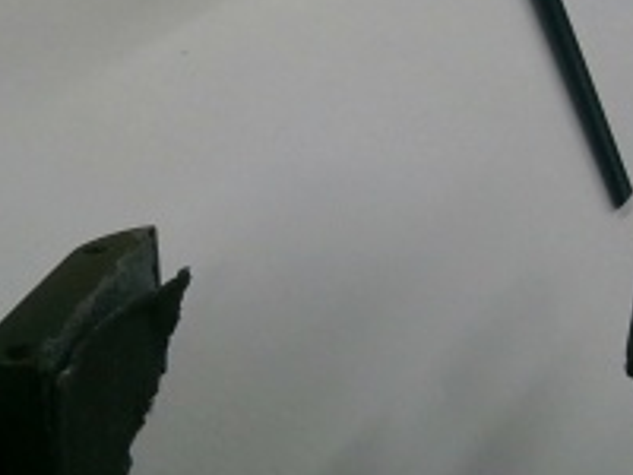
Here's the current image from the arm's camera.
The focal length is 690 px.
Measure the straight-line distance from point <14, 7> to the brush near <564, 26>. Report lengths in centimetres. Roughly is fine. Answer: 18
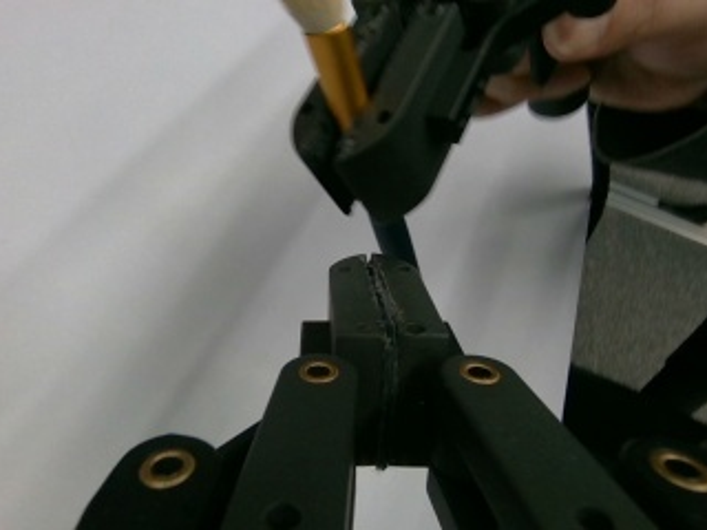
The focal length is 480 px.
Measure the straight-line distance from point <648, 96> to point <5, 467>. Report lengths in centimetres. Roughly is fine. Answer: 29
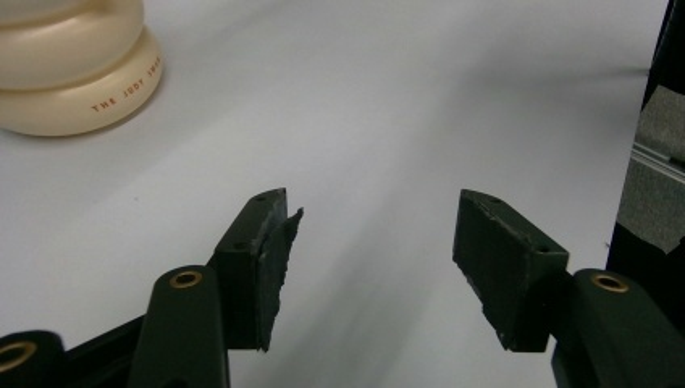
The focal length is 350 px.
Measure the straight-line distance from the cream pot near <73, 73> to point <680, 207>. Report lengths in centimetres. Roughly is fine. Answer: 146
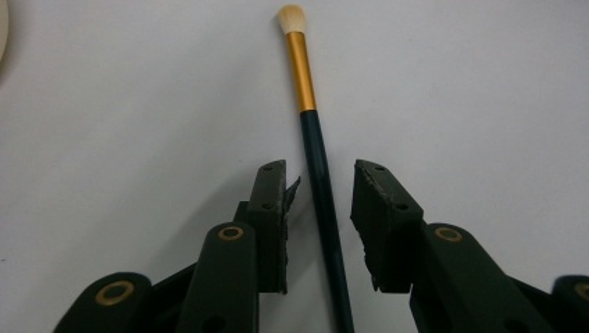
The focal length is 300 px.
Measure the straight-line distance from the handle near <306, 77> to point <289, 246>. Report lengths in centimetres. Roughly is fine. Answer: 7
